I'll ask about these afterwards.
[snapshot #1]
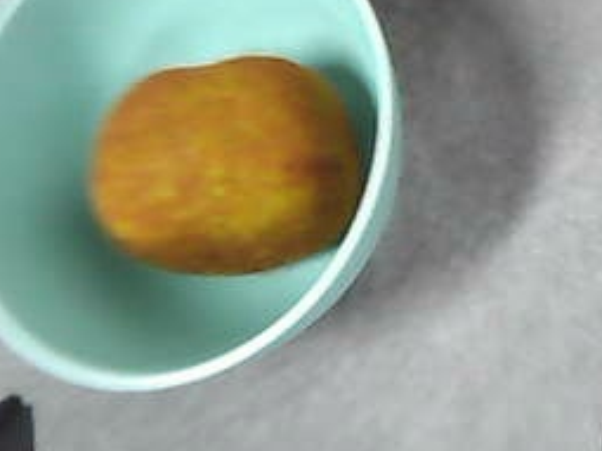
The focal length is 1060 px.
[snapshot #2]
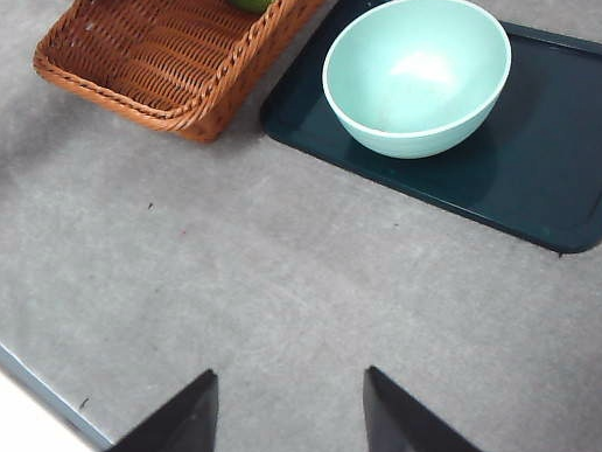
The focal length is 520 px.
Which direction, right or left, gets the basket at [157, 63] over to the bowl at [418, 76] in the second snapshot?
right
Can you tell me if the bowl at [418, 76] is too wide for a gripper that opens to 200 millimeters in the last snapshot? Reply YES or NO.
NO
